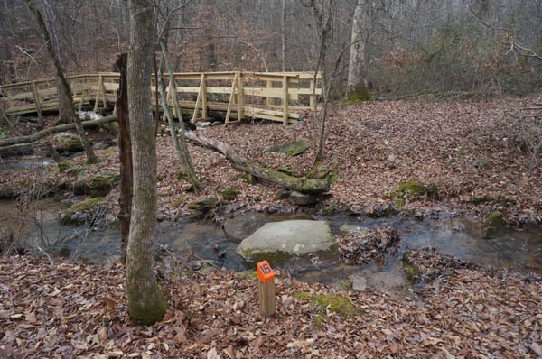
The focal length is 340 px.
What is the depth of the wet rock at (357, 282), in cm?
511.7
